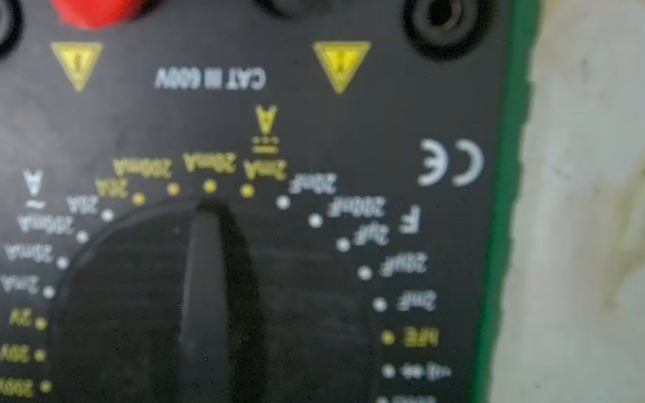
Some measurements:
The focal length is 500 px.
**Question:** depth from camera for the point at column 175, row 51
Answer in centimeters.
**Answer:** 5.7 cm

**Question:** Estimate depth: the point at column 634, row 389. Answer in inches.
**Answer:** 4.5 in

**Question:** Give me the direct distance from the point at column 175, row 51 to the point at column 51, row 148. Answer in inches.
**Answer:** 0.8 in

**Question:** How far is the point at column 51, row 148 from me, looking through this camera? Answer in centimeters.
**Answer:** 5.7 cm

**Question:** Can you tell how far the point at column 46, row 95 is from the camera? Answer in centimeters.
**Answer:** 5.5 cm

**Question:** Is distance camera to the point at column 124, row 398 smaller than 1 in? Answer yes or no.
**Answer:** No

